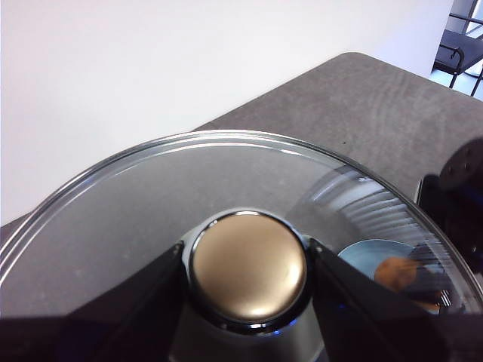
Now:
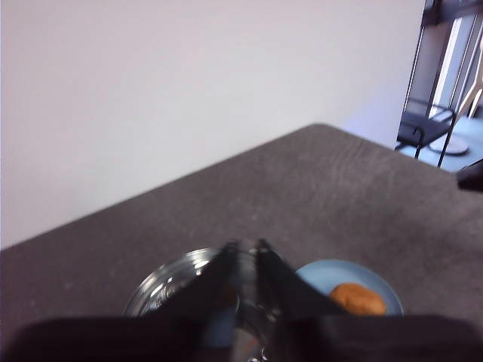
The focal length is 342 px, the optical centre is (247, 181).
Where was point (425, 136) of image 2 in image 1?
[464, 60]
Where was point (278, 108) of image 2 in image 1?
[304, 39]
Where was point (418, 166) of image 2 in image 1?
[474, 106]
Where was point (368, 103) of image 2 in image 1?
[407, 24]
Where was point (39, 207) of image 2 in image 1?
[35, 180]
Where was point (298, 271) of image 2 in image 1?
[340, 250]
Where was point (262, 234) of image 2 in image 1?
[292, 203]
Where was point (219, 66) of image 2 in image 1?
out of view
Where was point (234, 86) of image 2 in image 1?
[251, 14]
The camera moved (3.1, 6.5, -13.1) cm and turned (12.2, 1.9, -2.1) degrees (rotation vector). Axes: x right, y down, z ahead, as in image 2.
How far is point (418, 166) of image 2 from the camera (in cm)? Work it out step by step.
In image 1: (474, 106)
Lens distortion: small
Corrected for the turn = (474, 106) rotated by (-12.2, -1.9, 2.1) degrees = (455, 189)
Disparity in x = 455 - 418 = 37 px
Pixels from centre = 455 - 247 = 208 px
Depth = (focal length * move right - pixels from centre * move ahead) / disparity = (342 * 3.1 - 208 * (-13.1)) / 37 = (1060.2 - (-2724.8)) / 37 = 3785 / 37 = 102.3 cm
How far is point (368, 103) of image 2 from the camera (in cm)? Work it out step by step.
In image 1: (407, 24)
Lens distortion: small
Corrected for the turn = (407, 24) rotated by (-12.2, -1.9, 2.1) degrees = (387, 112)
Disparity in x = 387 - 368 = 19 px
Pixels from centre = 387 - 247 = 140 px
Depth = (focal length * move right - pixels from centre * move ahead) / disparity = (342 * 3.1 - 140 * (-13.1)) / 19 = (1060.2 - (-1834)) / 19 = 2894.2 / 19 = 152.3 cm
